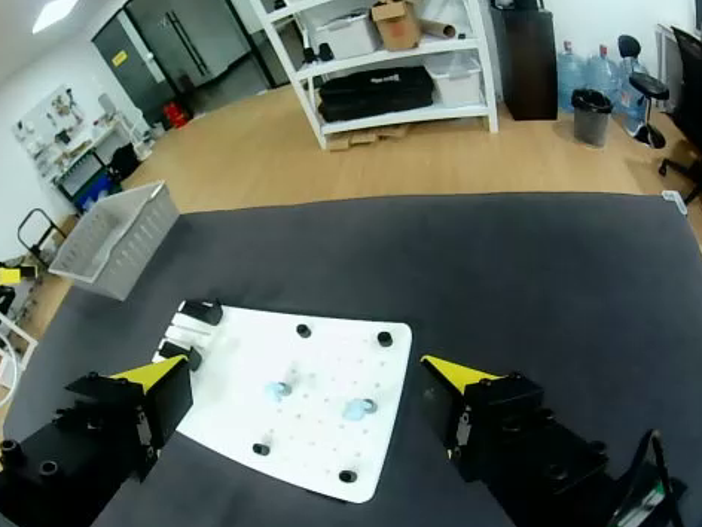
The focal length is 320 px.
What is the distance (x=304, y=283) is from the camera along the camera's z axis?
350mm

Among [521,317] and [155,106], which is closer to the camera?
[521,317]

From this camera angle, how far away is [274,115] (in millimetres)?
2772

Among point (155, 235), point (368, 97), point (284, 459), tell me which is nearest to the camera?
point (284, 459)

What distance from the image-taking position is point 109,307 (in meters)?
0.443

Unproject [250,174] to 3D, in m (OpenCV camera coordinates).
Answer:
(-0.719, -0.643, 2.137)

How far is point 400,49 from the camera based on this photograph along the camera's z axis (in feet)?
4.455

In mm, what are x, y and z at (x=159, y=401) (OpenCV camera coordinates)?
(-54, 41, 73)

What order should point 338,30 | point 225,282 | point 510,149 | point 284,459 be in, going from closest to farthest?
point 284,459, point 225,282, point 338,30, point 510,149

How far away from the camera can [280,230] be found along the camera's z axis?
42.5 cm

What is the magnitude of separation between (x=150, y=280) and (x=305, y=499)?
1.385 feet

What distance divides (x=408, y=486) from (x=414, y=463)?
0.019 meters

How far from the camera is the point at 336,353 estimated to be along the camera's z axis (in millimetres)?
279

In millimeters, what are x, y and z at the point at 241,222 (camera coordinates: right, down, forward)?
(-170, -64, 468)

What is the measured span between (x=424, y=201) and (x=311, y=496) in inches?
13.22

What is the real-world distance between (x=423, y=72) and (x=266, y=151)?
1.324m

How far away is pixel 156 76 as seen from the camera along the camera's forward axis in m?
3.299

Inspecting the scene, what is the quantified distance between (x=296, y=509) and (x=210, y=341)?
210 millimetres

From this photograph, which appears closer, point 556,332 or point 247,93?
point 556,332

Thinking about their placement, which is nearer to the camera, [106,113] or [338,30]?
[338,30]

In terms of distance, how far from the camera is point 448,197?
0.368m

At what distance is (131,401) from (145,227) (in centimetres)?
53.4

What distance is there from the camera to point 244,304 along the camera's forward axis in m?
0.358
